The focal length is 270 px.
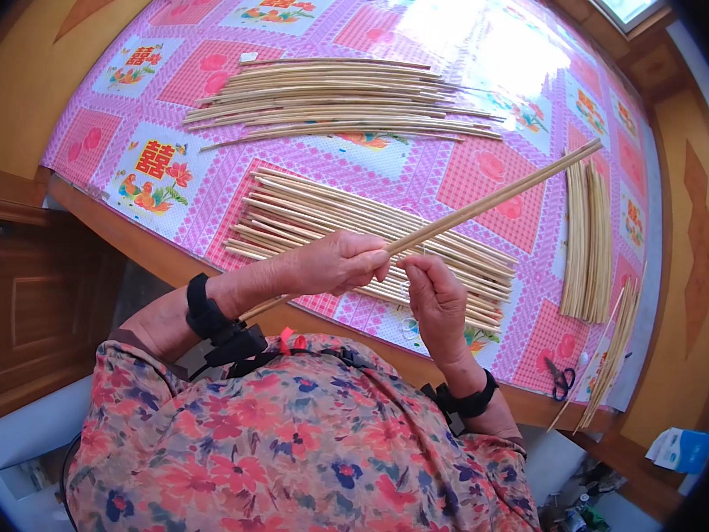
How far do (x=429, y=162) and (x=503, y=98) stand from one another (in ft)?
1.181

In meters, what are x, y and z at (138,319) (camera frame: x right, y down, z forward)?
(-0.225, 0.057, 0.215)

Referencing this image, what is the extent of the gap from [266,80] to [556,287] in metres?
0.892

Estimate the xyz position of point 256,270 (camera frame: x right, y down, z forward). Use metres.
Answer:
(-0.094, 0.004, 0.251)

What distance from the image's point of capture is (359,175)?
0.533 m

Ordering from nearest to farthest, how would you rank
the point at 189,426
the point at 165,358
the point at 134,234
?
the point at 189,426
the point at 165,358
the point at 134,234

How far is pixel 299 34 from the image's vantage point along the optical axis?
1.684ft

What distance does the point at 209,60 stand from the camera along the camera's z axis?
499 mm

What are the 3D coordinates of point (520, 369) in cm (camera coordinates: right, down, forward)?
(42.4, 26.1, 56.2)

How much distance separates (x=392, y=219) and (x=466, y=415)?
14.96 inches

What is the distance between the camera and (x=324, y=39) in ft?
1.713

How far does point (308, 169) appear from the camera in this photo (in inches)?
20.61

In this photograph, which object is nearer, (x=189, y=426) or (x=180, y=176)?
(x=189, y=426)

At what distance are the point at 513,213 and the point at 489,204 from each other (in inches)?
16.49

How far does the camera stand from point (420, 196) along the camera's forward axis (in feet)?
1.785

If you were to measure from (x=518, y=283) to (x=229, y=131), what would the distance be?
0.751m

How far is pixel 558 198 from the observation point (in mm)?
597

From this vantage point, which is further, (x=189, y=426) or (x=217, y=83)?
(x=217, y=83)

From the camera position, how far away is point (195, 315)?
0.229 metres

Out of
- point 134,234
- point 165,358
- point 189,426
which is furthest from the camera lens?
point 134,234

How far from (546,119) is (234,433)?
3.282 ft

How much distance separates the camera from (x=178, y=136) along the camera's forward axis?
49.2 centimetres

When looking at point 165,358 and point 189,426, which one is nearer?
point 189,426
